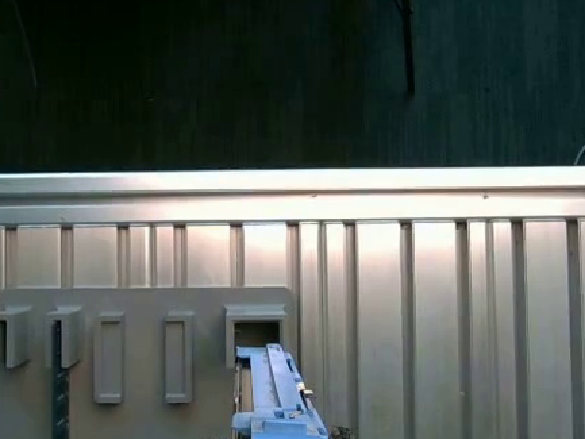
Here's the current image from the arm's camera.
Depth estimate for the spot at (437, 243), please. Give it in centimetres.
The depth is 38.6 centimetres.
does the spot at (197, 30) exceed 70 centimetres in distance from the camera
Yes.
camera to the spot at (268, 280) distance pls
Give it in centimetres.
Close to 37.2 centimetres.
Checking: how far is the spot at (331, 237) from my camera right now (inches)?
Maybe 14.9 inches.
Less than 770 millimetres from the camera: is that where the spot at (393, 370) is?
Yes.
